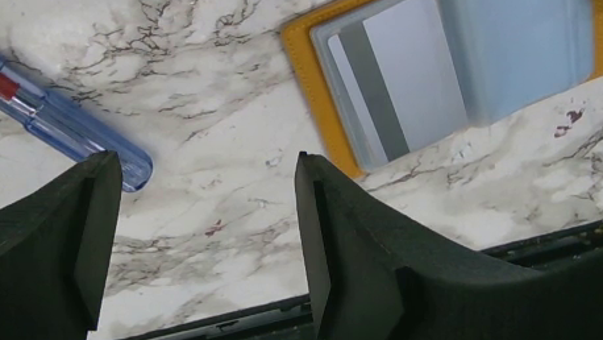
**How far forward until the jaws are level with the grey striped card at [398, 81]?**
About 93 mm, forward only.

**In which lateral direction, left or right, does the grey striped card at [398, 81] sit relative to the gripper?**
The answer is right.

